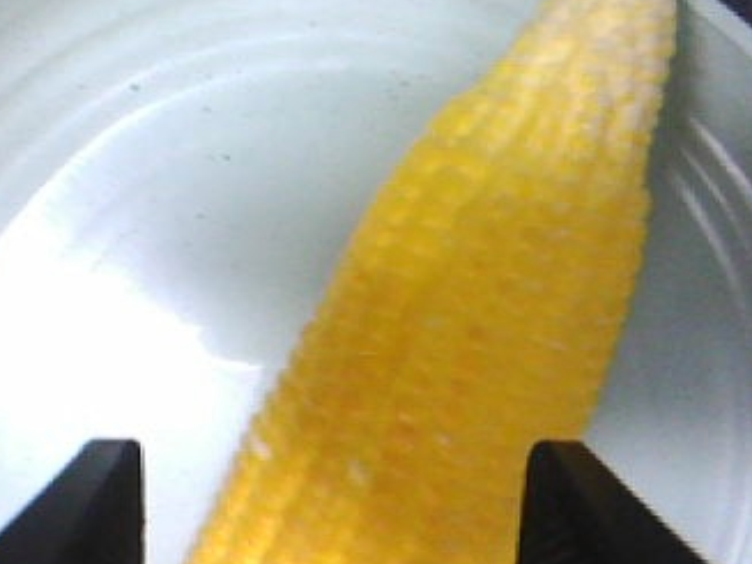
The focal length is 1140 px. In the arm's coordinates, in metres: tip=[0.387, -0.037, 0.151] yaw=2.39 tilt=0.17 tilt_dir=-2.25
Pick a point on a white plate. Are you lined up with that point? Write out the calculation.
White plate: pixel (56, 229)
Where the gripper would land: (338, 381)
Offset right in the image ≈ -0.049 m
Offset up in the image ≈ 0.016 m
Image right, in the arm's axes = (cos(yaw), sin(yaw)) = (cos(2.39), sin(2.39)) = (-0.731, 0.683)
Image up, in the arm's axes = (-sin(yaw), cos(yaw)) = (-0.683, -0.731)
Move = offset right · image right + offset up · image up = -0.049 · (-0.731, 0.683) + 0.016 · (-0.683, -0.731) = (0.025, -0.045) m
Goal = tip + move = (0.387, -0.037) + (0.025, -0.045) = (0.412, -0.082) m
Distance to move = √(0.025² + (-0.045)²) = 0.051 m
Lined up (within 0.02 m)? 0.051 ≥ 0.02, so no
